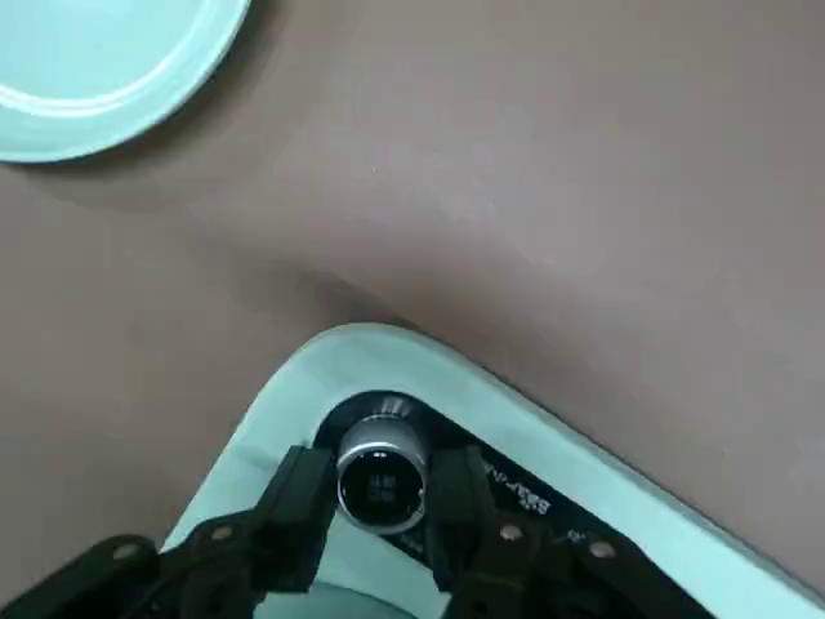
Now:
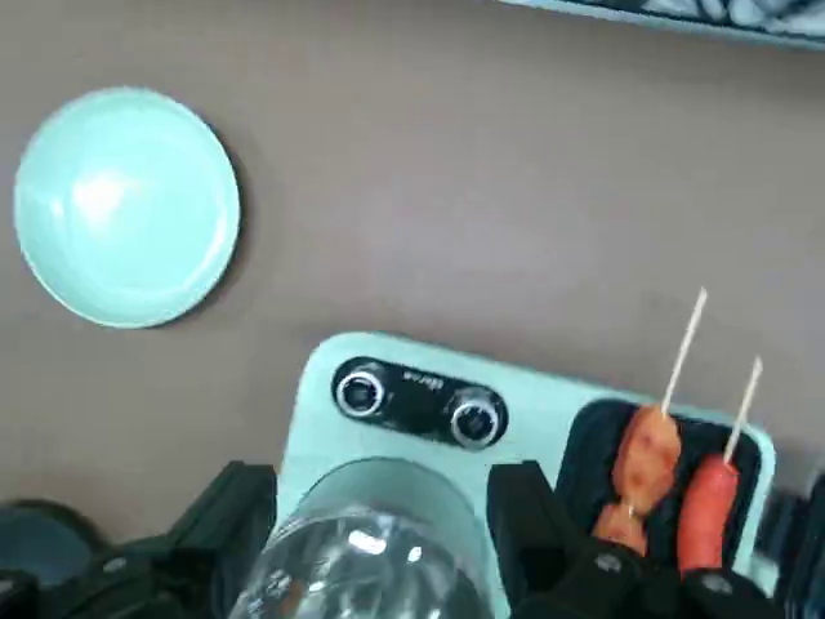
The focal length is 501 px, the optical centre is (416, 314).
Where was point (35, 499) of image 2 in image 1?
out of view
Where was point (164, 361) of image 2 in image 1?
[18, 240]
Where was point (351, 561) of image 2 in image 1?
out of view
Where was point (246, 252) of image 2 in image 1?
[242, 92]
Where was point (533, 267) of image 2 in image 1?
[759, 329]
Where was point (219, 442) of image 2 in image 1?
[78, 421]
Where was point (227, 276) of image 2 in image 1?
[189, 126]
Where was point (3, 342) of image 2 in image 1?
out of view
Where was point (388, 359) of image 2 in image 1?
[461, 425]
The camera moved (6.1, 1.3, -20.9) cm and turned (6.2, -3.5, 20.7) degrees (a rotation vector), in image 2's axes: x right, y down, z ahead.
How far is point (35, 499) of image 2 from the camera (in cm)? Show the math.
Match in image 1: out of view, so can't triangulate
Depth ≈ 45.9 cm
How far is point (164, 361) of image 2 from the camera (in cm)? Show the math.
Match in image 1: (18, 240)
Lens distortion: small
Corrected for the turn = (18, 240) rotated by (-6.2, 3.5, -20.7) degrees = (72, 429)
Parallax in x = 72 - 164 = -92 px
Pixels from centre = 72 - 416 = -344 px
Depth = (focal length × move right - pixels from centre × move ahead) / parallax = (501 × 6.1 - (-344) × (-20.9)) / (-92) = (3056.1 - 7189.6) / (-92) = -4133.5 / (-92) = 44.9 cm
